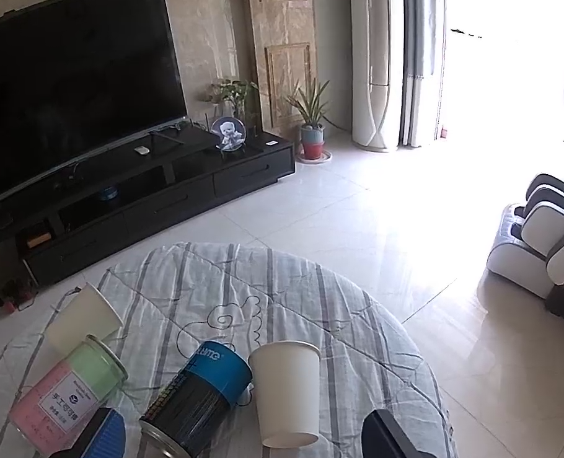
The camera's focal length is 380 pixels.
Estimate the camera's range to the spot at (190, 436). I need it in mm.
292 millimeters
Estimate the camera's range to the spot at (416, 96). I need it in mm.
2646 millimeters
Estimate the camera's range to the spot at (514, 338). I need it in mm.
1299 millimeters
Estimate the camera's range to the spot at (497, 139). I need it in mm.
2813 millimeters
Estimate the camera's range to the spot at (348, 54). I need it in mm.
2679 millimeters
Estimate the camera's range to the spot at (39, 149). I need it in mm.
1543 millimeters
